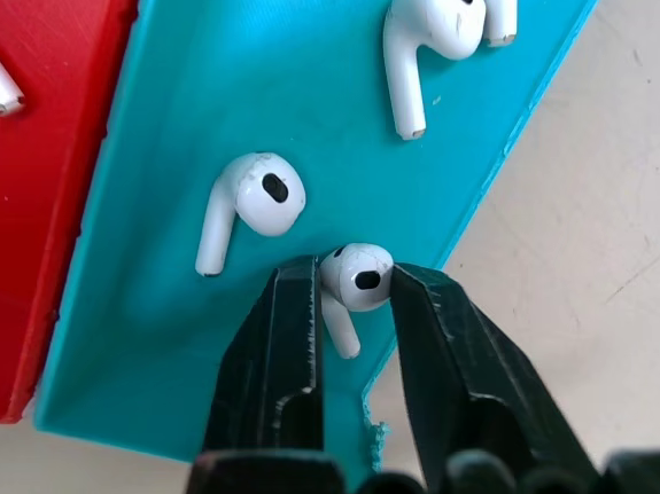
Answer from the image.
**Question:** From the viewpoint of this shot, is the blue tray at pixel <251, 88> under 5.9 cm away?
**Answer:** No.

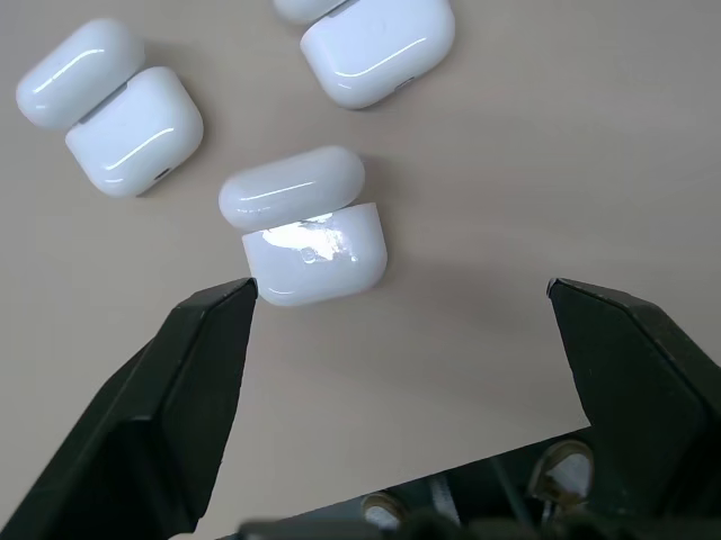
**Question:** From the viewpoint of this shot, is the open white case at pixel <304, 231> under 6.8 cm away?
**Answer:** No.

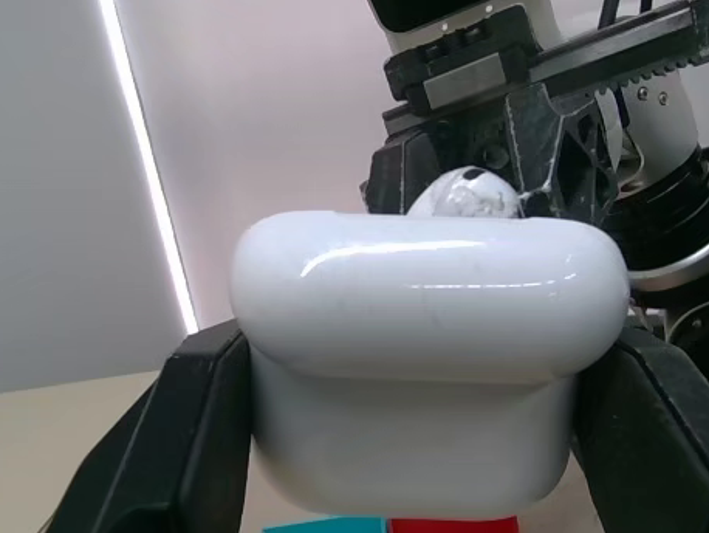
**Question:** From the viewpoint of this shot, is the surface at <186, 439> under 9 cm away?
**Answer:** Yes.

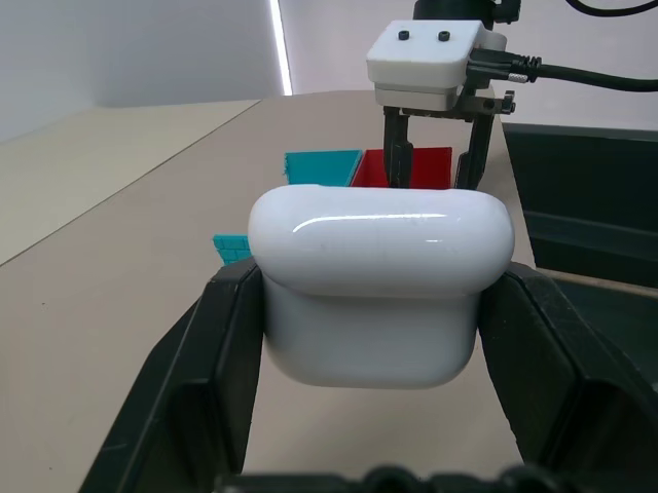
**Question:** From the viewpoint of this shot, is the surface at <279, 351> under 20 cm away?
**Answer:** Yes.

